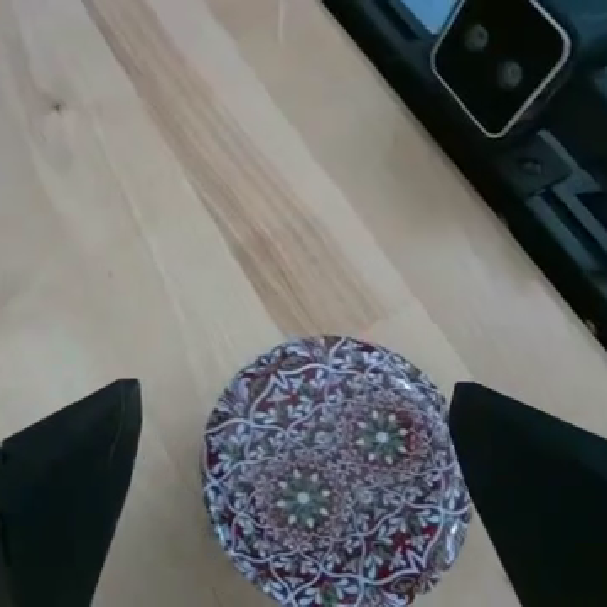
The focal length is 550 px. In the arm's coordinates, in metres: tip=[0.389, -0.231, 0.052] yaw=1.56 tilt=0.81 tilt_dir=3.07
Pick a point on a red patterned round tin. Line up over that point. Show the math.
Red patterned round tin: at (336, 447)
Spot straight below the gripper: (282, 425)
Gap right in the image ≈ 0.012 m
Gap up in the image ≈ -0.005 m
Image right, in the arm's axes = (cos(yaw), sin(yaw)) = (cos(1.56), sin(1.56)) = (0.011, 1.000)
Image up, in the arm's axes = (-sin(yaw), cos(yaw)) = (-1.000, 0.011)
Move = gap right × image right + gap up × image up = 0.012 × (0.011, 1.000) + (-0.005) × (-1.000, 0.011) = (0.005, 0.012) m
New position = tip + move = (0.389, -0.231) + (0.005, 0.012) = (0.394, -0.219) m
Distance to move = √(0.005² + 0.012²) = 0.013 m
Lined up before moving (within 0.02 m)? 0.013 < 0.02, so yes
